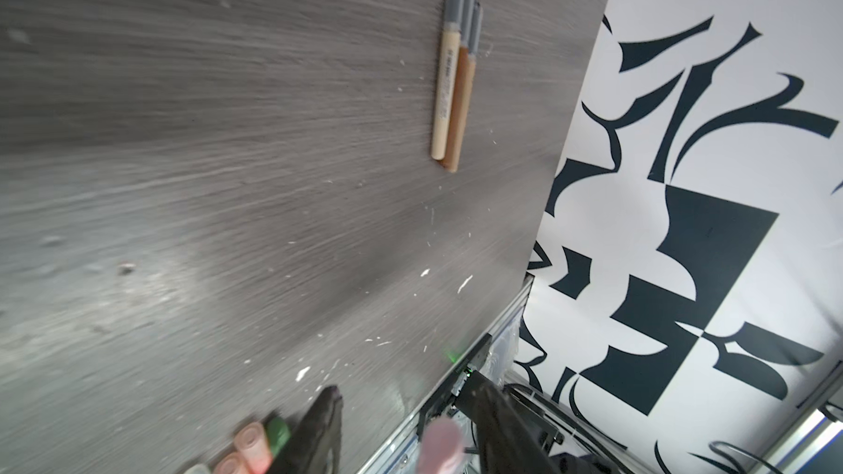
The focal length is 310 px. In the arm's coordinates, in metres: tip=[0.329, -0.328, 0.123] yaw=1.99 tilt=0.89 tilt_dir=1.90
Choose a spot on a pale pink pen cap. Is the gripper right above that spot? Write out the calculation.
Pale pink pen cap: at (252, 444)
Spot straight below the gripper: (239, 266)
Gap right in the image: about -0.026 m (as if seen from straight overhead; perspective puts the point's pixel right of the landing spot)
Gap up in the image: about -0.107 m
Image right, in the arm's axes = (cos(yaw), sin(yaw)) = (cos(1.99), sin(1.99)) = (-0.407, 0.913)
Image up, in the arm's axes = (-sin(yaw), cos(yaw)) = (-0.913, -0.407)
Move = gap right * image right + gap up * image up = -0.026 * (-0.407, 0.913) + (-0.107) * (-0.913, -0.407) = (0.108, 0.020) m
Target = tip + move = (0.329, -0.328) + (0.108, 0.020) = (0.437, -0.308) m
Distance to move = sqrt(0.108^2 + 0.020^2) = 0.110 m
Lined up (within 0.02 m)? 0.110 >= 0.02, so no
